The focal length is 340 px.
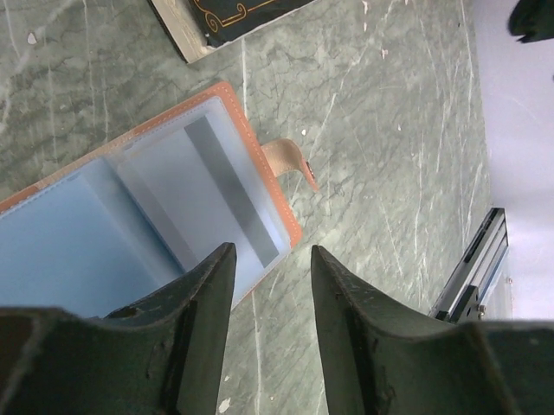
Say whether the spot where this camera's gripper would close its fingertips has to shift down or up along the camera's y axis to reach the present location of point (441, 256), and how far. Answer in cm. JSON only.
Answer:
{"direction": "down", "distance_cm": 3.7}

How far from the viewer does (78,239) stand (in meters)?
0.127

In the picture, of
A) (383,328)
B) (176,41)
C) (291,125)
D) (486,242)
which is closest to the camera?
(383,328)

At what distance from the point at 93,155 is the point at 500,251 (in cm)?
64.6

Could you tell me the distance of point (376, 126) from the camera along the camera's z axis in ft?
0.940

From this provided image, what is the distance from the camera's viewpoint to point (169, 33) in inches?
6.20

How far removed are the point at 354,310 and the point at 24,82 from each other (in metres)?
0.136

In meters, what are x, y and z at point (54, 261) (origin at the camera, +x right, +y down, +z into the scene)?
(-0.080, 0.019, 0.122)

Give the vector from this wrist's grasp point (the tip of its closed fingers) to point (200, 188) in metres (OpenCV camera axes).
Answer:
(-0.037, -0.029, 0.012)

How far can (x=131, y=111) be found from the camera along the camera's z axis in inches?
5.80

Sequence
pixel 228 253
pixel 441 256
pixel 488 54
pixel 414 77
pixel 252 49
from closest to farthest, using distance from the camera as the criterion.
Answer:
pixel 228 253 → pixel 252 49 → pixel 414 77 → pixel 441 256 → pixel 488 54

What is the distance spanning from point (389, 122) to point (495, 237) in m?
0.383

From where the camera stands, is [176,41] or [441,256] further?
[441,256]

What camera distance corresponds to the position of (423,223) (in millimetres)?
359

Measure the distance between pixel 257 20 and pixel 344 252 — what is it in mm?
169

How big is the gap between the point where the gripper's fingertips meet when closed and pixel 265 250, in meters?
0.038

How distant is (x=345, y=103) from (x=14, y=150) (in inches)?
8.18

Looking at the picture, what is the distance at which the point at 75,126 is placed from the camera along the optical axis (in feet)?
0.436

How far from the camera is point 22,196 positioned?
0.122m

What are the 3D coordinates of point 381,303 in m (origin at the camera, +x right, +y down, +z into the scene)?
(0.027, 0.024, 0.088)

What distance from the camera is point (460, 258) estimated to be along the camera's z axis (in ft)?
1.457

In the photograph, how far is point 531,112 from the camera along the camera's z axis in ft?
1.591

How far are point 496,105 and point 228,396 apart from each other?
548mm

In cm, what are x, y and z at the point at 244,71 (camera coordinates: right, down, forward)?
(-1.8, -7.7, 18.9)

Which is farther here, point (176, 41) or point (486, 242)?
point (486, 242)

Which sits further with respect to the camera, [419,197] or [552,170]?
[552,170]

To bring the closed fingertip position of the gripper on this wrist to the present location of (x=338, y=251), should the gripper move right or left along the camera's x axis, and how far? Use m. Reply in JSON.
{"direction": "right", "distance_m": 0.046}
